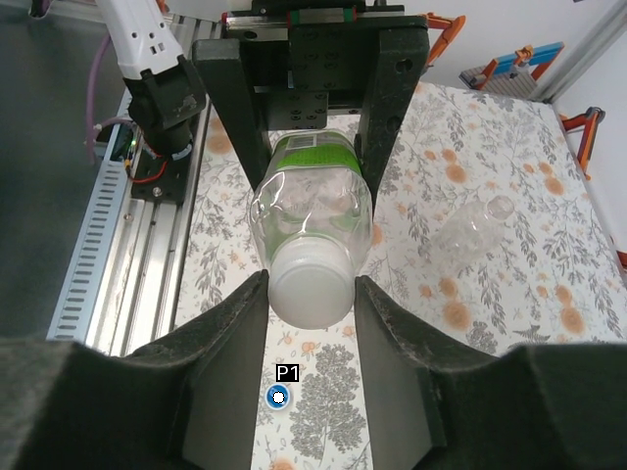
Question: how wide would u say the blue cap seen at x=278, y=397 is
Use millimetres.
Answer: 28

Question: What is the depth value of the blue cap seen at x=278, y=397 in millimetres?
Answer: 436

